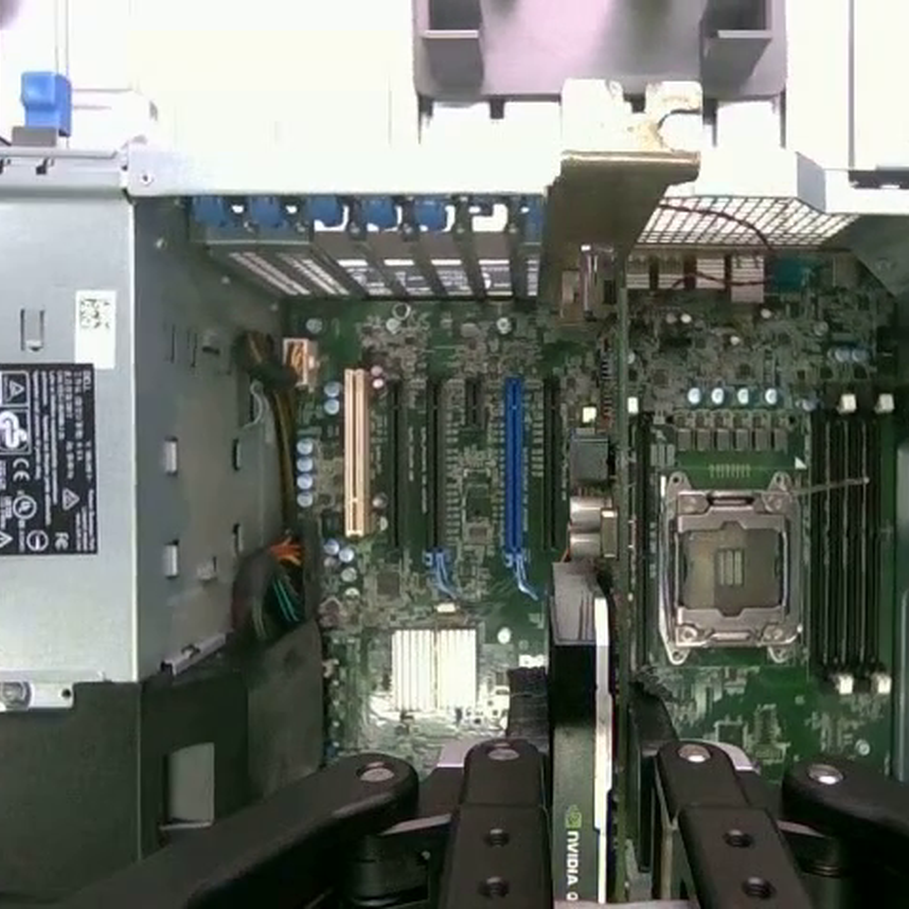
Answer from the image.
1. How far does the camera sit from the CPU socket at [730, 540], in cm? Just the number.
39.8
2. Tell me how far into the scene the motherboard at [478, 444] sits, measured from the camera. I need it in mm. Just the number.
397
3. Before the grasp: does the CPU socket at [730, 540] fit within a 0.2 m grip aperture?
yes
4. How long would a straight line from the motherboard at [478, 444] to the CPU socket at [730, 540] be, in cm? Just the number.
14.4
